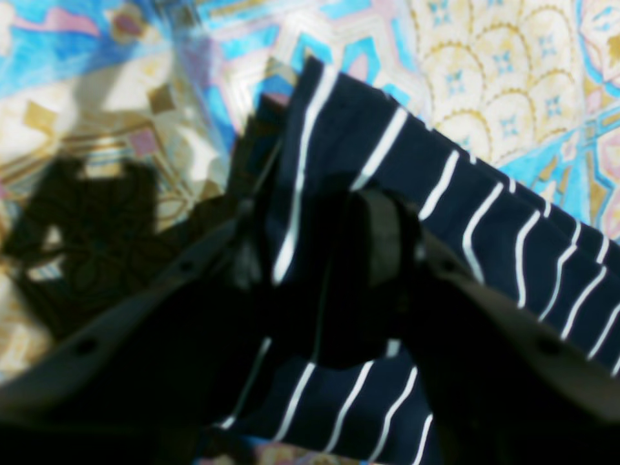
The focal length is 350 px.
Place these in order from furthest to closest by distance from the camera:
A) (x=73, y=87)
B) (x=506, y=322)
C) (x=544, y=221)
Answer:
(x=544, y=221)
(x=73, y=87)
(x=506, y=322)

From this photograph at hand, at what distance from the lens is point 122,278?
4.81 inches

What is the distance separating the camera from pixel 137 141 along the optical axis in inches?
4.59

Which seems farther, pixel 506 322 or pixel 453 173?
pixel 453 173

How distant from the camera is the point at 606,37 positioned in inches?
6.86

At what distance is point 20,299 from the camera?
0.116 m

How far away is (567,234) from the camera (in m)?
0.168

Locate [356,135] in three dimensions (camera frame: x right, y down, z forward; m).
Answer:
(0.016, -0.034, 0.122)

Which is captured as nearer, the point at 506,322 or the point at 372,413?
the point at 506,322

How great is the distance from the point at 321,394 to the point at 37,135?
0.129 meters

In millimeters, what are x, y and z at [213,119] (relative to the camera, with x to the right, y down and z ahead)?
(-33, -39, 123)

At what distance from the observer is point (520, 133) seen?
170 mm

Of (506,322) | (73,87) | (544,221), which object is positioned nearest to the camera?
(506,322)

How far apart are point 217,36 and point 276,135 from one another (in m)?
0.037

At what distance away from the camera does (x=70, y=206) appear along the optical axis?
11.5 cm

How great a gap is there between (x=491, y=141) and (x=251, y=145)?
11.5 centimetres

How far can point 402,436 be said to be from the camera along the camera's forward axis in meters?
0.152

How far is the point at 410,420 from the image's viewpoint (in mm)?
151

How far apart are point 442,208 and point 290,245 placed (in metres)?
0.068

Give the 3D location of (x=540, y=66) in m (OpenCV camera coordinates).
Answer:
(0.112, -0.080, 0.164)

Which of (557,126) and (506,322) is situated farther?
(557,126)

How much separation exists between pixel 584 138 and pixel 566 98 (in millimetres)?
27
